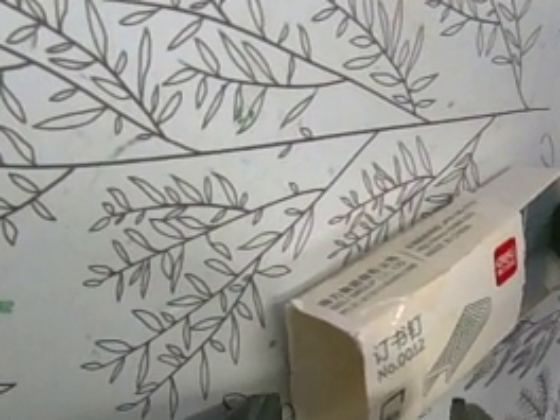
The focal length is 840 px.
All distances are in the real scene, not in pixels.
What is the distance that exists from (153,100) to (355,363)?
0.173 ft

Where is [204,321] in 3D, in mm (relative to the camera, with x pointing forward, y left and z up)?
(135, 12, -18)

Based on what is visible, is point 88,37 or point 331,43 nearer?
point 88,37

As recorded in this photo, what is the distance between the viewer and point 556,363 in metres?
0.241

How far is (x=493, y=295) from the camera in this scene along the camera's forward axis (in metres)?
0.165

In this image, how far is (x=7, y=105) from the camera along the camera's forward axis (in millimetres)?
105

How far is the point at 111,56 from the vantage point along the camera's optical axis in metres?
0.114

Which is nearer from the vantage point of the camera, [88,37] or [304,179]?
[88,37]

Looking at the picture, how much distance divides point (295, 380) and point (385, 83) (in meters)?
0.056

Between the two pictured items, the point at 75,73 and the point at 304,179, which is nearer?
the point at 75,73

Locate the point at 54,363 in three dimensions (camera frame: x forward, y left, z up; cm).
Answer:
(11.7, 3.1, -2.2)

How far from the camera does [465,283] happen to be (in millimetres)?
155

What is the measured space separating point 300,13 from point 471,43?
5.0cm

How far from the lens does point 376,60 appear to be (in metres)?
0.150

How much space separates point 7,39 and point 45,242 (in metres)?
0.026

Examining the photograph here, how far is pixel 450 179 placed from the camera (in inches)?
6.92

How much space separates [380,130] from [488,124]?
0.122 ft

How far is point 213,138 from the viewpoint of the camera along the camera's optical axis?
0.421 feet

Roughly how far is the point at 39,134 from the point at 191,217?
0.028m

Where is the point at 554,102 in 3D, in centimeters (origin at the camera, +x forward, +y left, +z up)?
(19.9, -6.6, 2.6)

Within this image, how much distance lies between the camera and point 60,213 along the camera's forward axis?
113mm
